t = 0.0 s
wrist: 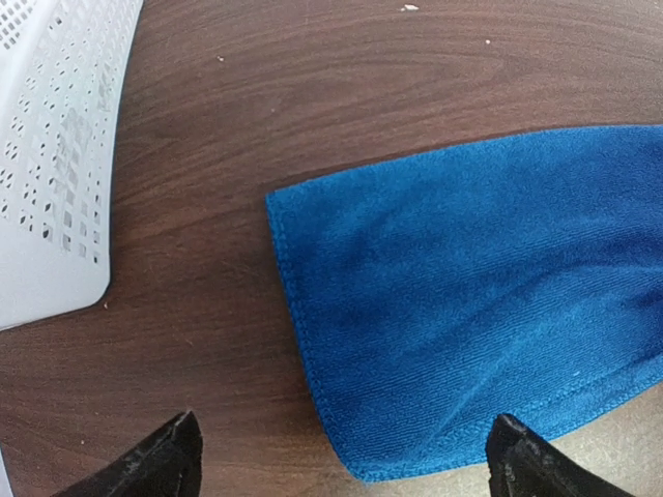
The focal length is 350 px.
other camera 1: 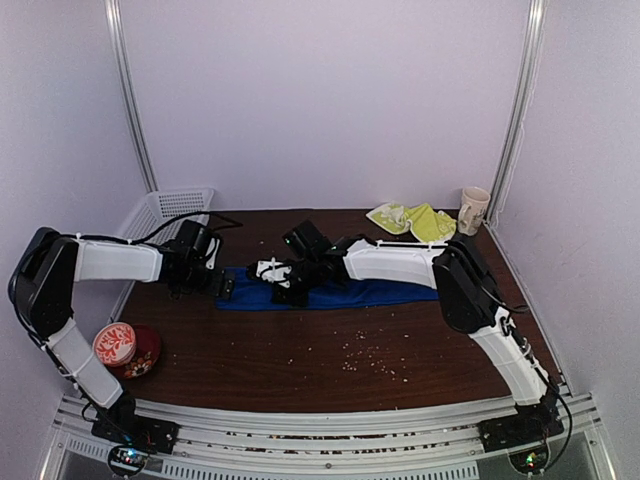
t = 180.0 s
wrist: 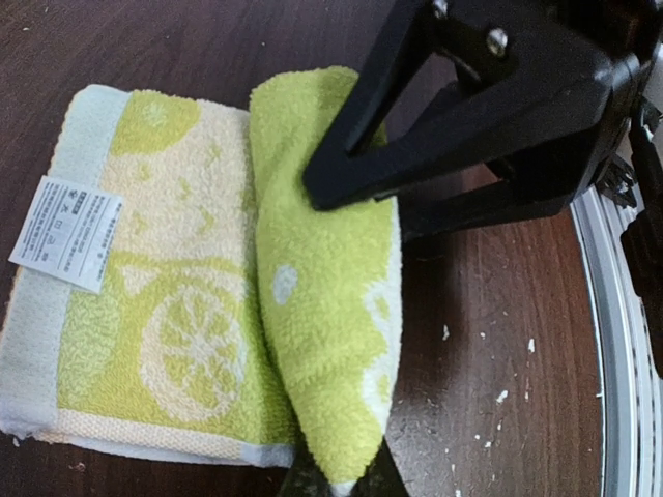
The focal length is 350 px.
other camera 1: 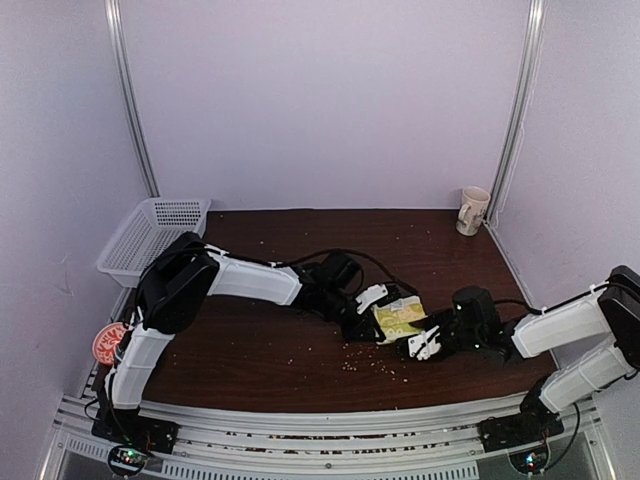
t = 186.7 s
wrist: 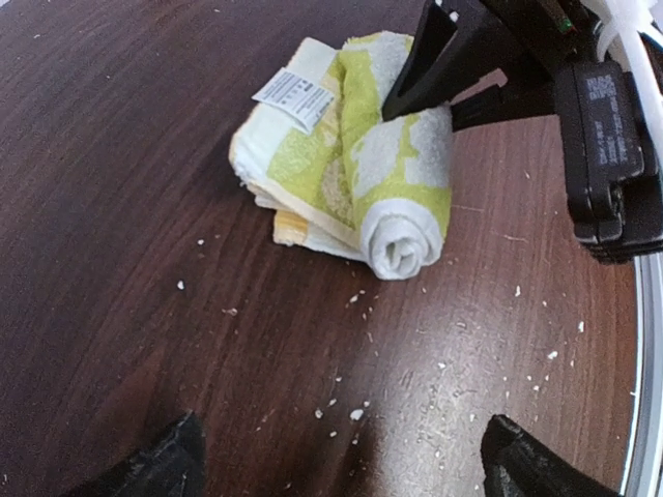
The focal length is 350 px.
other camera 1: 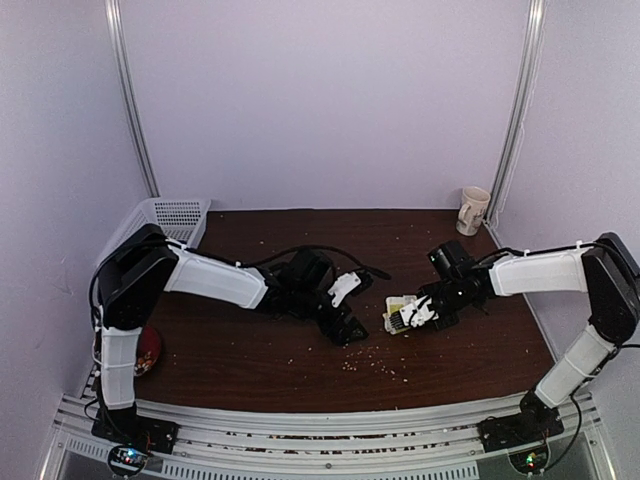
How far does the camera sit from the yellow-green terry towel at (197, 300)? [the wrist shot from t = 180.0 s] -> 93 mm
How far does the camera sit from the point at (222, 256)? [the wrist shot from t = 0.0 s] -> 161 mm
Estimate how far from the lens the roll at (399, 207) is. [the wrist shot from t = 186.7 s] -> 116 mm
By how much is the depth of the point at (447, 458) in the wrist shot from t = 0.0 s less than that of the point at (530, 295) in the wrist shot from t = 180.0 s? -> 32 mm
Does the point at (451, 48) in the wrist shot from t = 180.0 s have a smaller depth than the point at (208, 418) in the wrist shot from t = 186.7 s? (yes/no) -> yes
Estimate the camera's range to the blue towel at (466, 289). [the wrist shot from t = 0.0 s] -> 143 mm
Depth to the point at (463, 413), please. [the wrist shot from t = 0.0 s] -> 133 mm
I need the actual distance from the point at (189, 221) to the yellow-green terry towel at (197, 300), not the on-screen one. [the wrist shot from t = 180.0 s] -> 25 mm
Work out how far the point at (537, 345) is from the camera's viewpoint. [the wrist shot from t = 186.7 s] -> 161 mm
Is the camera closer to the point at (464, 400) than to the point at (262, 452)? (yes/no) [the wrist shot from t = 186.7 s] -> no
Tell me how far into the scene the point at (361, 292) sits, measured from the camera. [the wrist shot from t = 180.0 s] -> 83 mm
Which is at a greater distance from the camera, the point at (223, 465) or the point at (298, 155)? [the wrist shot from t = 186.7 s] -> the point at (298, 155)
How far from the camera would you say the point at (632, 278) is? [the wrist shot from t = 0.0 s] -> 135 mm
